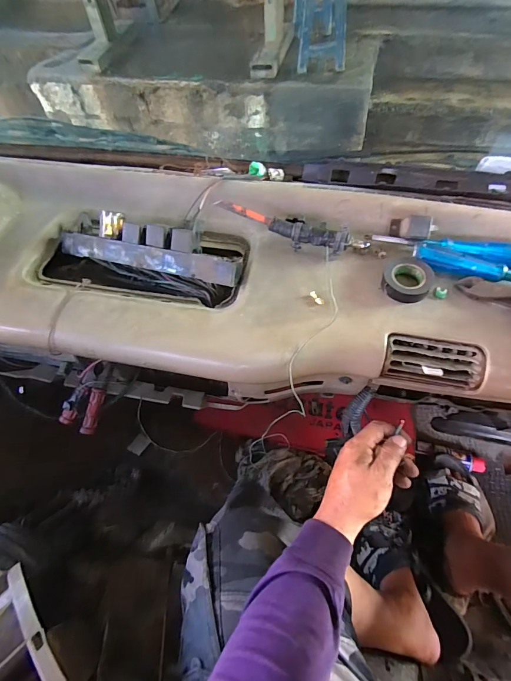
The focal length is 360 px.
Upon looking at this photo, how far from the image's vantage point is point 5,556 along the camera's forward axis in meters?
0.483

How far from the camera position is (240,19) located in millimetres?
2083

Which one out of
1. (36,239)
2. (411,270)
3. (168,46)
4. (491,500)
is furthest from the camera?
(168,46)

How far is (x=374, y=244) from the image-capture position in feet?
1.517

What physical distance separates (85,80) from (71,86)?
0.075m

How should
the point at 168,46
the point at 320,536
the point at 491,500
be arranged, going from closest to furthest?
1. the point at 320,536
2. the point at 491,500
3. the point at 168,46

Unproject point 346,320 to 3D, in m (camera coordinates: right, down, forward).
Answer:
(0.102, -0.022, 0.399)

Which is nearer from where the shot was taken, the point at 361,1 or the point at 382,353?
the point at 382,353

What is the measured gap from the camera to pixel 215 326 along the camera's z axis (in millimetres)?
403

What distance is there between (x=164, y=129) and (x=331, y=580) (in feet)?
6.689

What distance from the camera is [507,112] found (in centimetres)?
159.4

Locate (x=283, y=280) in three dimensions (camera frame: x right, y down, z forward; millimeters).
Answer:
(35, -74, 445)

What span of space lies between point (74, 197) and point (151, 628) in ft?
2.020

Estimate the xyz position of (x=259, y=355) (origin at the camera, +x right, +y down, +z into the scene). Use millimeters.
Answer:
(5, 17, 397)

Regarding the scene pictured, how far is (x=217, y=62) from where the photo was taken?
2.183 m

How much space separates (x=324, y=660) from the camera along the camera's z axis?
33.5cm

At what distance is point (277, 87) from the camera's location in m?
1.576

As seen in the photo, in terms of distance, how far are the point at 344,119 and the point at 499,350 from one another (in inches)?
64.29

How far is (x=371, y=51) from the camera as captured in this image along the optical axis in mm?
1669

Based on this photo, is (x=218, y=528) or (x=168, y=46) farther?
(x=168, y=46)

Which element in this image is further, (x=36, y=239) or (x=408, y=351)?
(x=36, y=239)

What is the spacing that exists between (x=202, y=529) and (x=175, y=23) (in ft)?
8.230

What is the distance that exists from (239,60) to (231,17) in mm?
209
